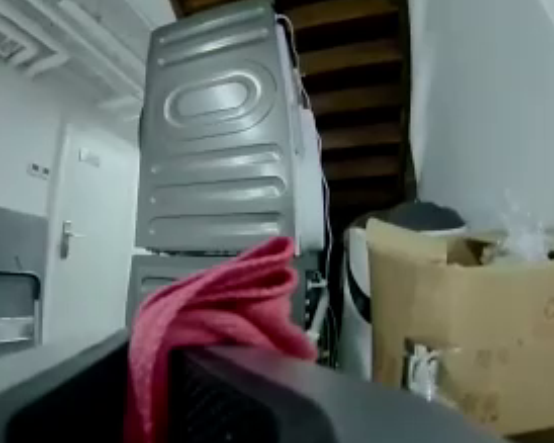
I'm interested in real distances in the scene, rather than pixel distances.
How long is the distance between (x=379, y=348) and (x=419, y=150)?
1.828 meters

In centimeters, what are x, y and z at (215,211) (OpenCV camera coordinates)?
(-16.2, -2.6, 81.9)

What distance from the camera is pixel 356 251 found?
4.885 ft

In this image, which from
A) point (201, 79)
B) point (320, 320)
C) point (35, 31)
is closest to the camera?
point (320, 320)

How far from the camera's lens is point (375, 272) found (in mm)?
820

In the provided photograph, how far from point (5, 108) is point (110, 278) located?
5.991 feet

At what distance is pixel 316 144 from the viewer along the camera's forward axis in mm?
972

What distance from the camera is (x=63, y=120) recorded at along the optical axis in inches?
79.65

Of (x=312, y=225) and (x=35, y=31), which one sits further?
(x=35, y=31)

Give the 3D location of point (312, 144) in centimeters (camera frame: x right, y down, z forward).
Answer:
(11.3, -22.9, 95.0)

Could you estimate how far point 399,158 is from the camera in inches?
89.85

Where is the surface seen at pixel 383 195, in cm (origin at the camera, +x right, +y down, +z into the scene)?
(85.3, -19.7, 257.2)

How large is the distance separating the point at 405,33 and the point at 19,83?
260.0 centimetres

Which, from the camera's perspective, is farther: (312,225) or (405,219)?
(405,219)

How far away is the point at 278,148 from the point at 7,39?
2.103 meters

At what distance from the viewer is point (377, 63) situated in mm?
1730

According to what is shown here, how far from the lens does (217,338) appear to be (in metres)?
0.103

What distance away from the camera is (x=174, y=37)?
3.020ft

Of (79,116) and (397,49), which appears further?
(79,116)

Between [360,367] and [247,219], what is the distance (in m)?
0.955

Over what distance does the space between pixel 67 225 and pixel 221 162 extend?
6.507ft

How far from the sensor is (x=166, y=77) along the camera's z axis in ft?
2.963

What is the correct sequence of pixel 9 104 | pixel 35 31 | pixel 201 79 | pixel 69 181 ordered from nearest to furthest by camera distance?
1. pixel 201 79
2. pixel 35 31
3. pixel 9 104
4. pixel 69 181
